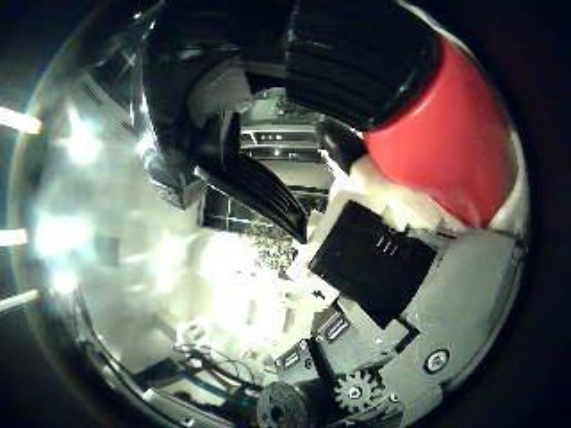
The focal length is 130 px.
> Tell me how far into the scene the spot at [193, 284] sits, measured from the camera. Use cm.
295.9
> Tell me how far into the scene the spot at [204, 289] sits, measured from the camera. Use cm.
294.9
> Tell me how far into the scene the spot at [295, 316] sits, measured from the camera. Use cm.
280.4
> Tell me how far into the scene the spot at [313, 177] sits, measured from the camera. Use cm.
297.9
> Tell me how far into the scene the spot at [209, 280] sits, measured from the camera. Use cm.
308.5
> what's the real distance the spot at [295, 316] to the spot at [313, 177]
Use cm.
340.9
